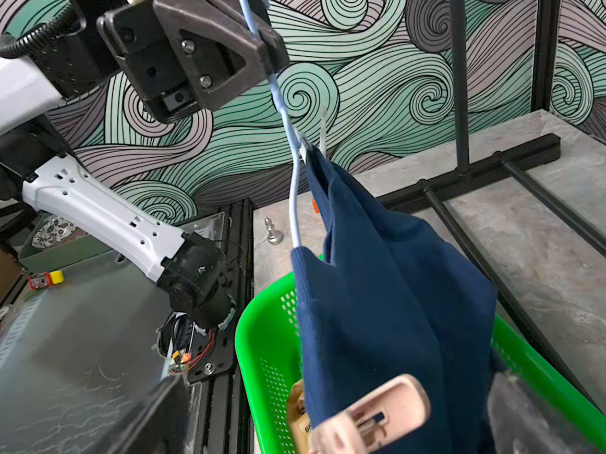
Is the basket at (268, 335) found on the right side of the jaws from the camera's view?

No.

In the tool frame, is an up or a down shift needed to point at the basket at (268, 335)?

It's down.

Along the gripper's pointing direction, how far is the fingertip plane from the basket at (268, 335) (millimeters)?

272 mm ahead.

